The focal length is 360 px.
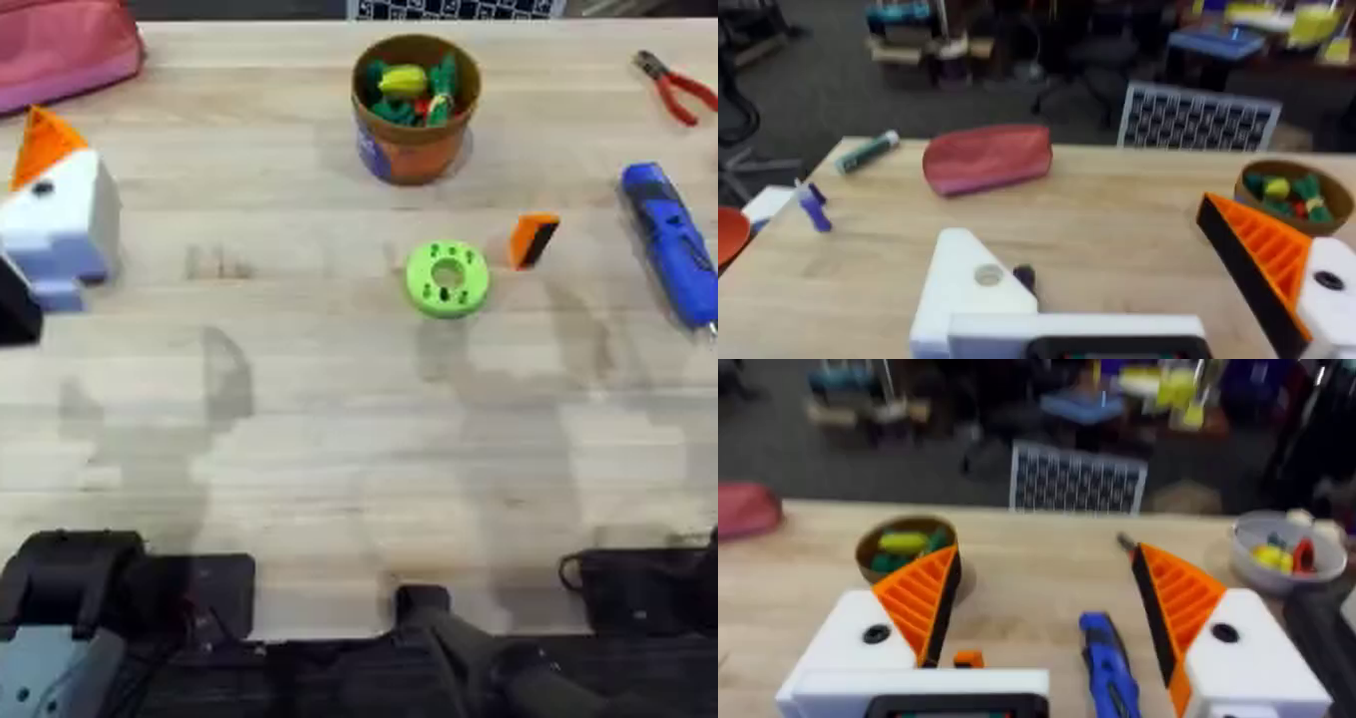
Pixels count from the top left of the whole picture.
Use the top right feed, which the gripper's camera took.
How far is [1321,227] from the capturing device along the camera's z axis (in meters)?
0.450

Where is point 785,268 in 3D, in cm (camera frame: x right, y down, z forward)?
(-36.6, 12.6, 53.4)

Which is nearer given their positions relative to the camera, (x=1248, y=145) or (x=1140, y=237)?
(x=1140, y=237)

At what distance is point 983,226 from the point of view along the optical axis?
23.04 inches

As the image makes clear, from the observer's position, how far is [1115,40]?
2.593 meters

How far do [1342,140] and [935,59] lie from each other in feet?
10.118

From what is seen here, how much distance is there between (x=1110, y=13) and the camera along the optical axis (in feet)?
9.114

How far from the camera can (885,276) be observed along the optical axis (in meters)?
0.515

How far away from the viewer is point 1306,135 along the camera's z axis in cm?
218.7

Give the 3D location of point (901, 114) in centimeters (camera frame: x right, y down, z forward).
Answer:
(-100.2, -51.6, 275.5)

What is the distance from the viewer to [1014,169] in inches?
26.06

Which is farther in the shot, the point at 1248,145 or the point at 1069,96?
the point at 1069,96

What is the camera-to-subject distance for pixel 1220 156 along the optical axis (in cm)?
72.0

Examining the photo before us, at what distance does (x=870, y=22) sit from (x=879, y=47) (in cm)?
32.4

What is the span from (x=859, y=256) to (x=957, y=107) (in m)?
2.401

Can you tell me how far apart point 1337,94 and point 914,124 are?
324.8 centimetres

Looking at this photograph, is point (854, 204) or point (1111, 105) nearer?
point (854, 204)
